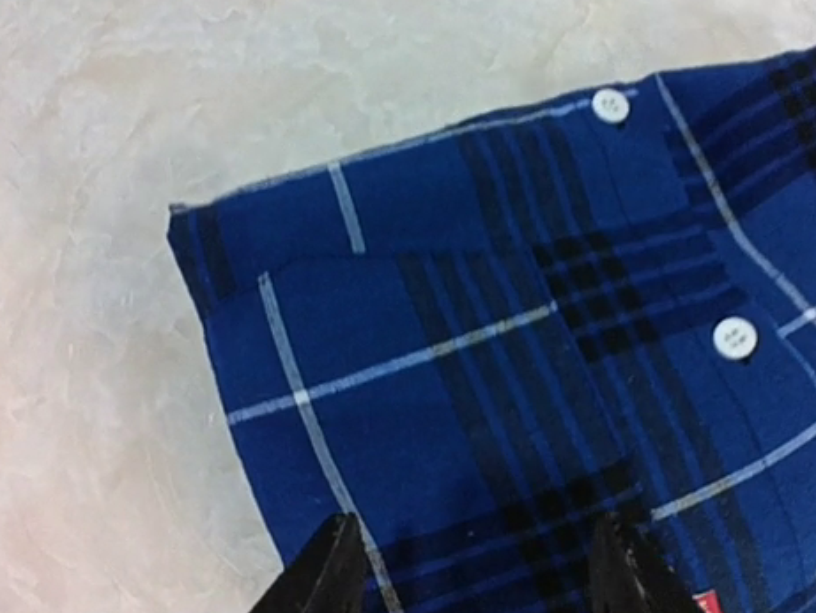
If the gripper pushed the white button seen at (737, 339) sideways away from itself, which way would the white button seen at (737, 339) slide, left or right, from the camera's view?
Right.
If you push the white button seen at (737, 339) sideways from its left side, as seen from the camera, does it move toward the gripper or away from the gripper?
Away from the gripper.
